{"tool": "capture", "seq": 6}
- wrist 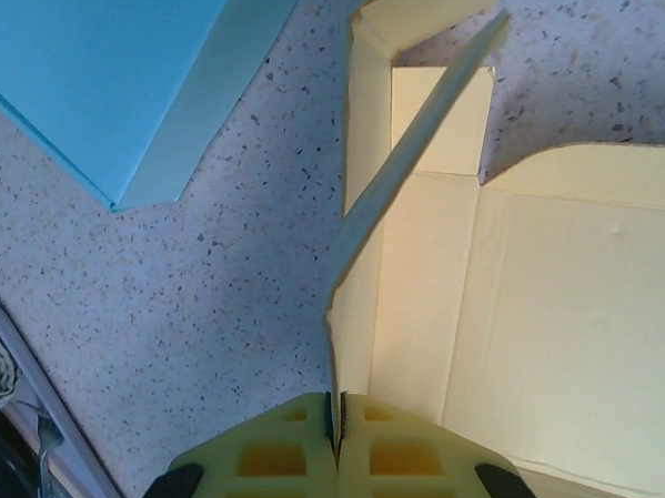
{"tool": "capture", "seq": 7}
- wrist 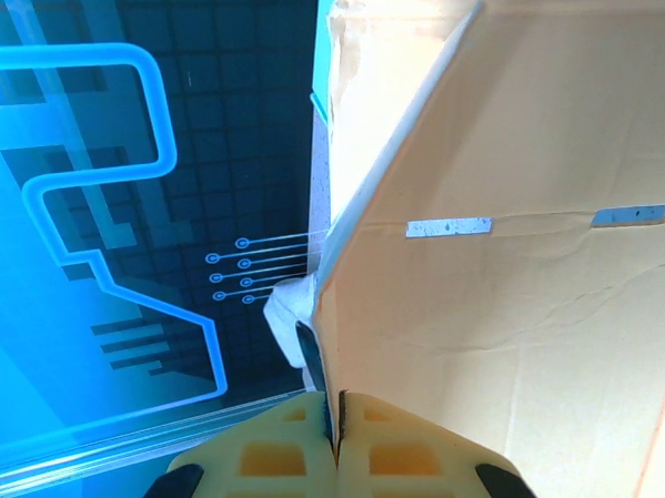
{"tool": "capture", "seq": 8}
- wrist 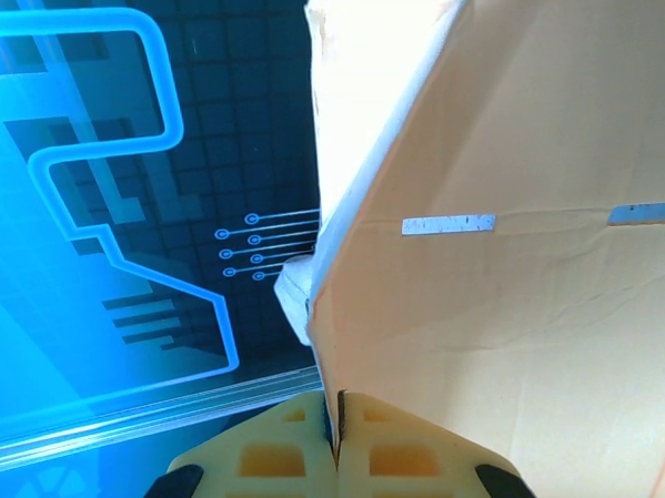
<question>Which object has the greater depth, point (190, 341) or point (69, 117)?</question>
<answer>point (190, 341)</answer>
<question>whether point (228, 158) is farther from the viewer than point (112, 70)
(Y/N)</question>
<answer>Y.</answer>
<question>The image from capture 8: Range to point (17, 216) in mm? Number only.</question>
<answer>452</answer>
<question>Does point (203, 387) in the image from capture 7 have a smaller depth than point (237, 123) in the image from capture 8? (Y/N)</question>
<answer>N.</answer>
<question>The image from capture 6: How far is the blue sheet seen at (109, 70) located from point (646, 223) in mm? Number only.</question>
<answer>208</answer>
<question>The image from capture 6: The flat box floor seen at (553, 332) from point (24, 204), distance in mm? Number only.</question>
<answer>305</answer>
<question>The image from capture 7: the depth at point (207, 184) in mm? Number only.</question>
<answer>477</answer>
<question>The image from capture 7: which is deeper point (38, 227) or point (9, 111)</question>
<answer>point (38, 227)</answer>
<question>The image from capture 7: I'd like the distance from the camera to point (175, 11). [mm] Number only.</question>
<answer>357</answer>
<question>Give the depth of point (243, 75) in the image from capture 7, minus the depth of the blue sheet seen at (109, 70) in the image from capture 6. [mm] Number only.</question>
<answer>238</answer>
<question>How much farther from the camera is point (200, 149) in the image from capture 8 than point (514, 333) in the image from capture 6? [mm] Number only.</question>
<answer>276</answer>
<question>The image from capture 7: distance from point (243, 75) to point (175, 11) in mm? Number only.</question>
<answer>76</answer>
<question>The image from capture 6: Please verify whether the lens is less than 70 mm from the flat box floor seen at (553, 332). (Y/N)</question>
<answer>N.</answer>
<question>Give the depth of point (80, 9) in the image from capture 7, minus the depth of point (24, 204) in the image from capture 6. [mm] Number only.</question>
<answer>65</answer>
